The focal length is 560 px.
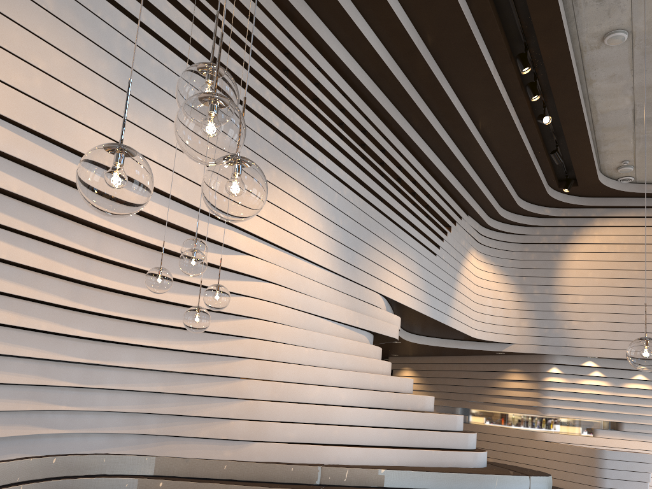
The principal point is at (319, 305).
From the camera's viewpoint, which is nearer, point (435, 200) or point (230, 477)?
point (230, 477)

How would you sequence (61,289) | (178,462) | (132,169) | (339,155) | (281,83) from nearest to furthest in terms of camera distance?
(132,169) → (61,289) → (178,462) → (281,83) → (339,155)

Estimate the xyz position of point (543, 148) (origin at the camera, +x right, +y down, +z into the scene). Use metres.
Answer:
(3.80, -2.67, 9.53)

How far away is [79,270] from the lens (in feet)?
12.4

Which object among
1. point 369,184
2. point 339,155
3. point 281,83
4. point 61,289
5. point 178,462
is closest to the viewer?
point 61,289

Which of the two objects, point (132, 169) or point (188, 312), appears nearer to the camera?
point (132, 169)

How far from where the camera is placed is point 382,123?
7.50 metres

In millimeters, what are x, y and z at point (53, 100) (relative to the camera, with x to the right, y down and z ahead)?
(-1554, -1196, 3276)

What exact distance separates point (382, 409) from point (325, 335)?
1088 mm

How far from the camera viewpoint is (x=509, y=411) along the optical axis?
41.7 feet

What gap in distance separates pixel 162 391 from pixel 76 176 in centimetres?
365

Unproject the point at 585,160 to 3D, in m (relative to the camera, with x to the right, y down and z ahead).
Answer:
(4.66, -2.54, 9.85)

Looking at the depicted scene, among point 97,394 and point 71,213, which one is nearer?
point 71,213

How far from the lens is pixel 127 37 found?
3.75 metres

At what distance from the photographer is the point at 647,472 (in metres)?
10.8

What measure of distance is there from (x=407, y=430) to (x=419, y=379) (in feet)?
31.7

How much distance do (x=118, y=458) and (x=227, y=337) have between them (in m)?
1.33

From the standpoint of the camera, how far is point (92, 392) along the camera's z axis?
14.4 feet

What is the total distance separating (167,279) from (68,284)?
2.78 feet

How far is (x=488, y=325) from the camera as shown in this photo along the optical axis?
458 inches

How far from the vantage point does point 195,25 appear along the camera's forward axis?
432 centimetres

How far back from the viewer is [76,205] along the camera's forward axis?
11.7ft

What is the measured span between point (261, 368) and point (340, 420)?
0.97m
